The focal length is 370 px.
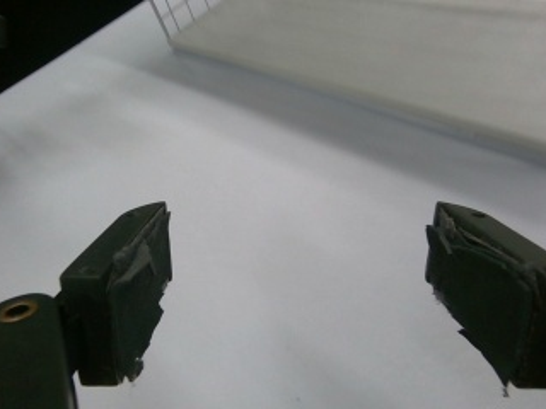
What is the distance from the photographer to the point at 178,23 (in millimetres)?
467

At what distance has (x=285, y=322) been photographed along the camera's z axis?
0.201 m

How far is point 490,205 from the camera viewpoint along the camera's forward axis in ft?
0.702

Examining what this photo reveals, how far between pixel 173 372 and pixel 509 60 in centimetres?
29.9

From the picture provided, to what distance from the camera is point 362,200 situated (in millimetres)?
237

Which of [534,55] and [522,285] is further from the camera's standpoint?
[534,55]

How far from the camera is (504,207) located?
0.211 m

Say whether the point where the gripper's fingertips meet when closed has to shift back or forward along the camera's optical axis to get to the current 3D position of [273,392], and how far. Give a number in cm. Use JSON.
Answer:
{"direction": "forward", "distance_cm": 6.9}

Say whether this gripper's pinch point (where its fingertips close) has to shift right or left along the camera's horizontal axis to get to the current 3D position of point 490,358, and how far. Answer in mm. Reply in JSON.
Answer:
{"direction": "right", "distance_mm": 38}

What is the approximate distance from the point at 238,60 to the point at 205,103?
0.054 m

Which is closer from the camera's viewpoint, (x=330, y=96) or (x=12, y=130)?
(x=330, y=96)

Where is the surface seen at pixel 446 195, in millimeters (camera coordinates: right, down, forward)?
(104, -6, 224)

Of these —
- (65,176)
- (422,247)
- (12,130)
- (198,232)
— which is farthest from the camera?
(12,130)

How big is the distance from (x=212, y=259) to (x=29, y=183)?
0.709 feet

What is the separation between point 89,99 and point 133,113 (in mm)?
77

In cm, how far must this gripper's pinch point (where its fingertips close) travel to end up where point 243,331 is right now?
11.4

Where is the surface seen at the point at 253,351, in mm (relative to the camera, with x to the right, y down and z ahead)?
(-10, 78, 196)

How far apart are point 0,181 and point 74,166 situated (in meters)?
0.079

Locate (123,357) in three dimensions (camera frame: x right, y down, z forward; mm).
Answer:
(-28, 29, 70)

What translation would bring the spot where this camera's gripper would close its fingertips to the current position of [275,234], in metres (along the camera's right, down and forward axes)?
(-0.006, 0.013, 0.125)

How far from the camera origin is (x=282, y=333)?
0.198 m

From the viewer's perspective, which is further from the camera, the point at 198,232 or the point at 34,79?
the point at 34,79

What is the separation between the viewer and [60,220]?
0.969ft

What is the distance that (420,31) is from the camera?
30.8cm

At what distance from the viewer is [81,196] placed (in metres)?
0.307

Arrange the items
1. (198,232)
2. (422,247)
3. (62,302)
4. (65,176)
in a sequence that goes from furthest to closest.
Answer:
1. (65,176)
2. (198,232)
3. (422,247)
4. (62,302)

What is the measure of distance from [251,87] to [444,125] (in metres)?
0.173
